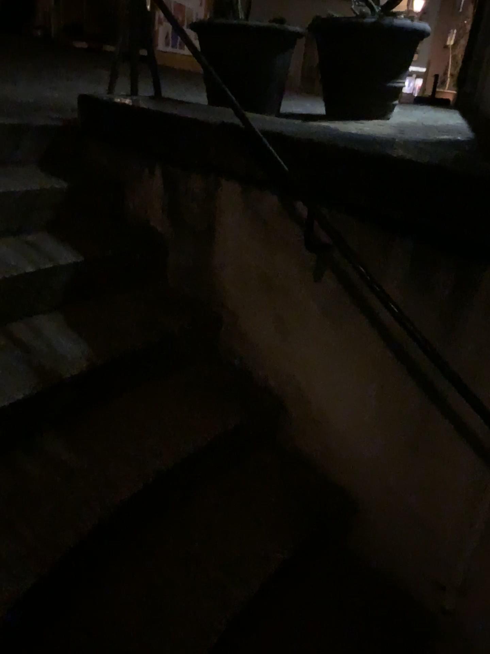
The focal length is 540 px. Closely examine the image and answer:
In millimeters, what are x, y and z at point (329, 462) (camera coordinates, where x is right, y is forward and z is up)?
(266, 1702, -445)

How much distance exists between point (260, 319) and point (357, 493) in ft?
2.01

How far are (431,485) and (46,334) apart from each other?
1174mm

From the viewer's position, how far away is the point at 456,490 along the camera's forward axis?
1387 mm

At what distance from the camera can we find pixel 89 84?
4117 millimetres

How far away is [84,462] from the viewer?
1404mm

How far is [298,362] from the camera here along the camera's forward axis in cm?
169

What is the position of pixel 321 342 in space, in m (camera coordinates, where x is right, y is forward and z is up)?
(0.23, 1.60, -0.07)

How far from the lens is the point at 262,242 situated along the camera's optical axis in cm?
169

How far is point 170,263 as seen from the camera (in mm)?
2074

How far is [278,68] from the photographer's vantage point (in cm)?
234

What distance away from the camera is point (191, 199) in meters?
1.91

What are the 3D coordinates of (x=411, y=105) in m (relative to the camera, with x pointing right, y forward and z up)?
(1.04, 3.38, 1.34)

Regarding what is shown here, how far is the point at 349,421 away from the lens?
160 centimetres
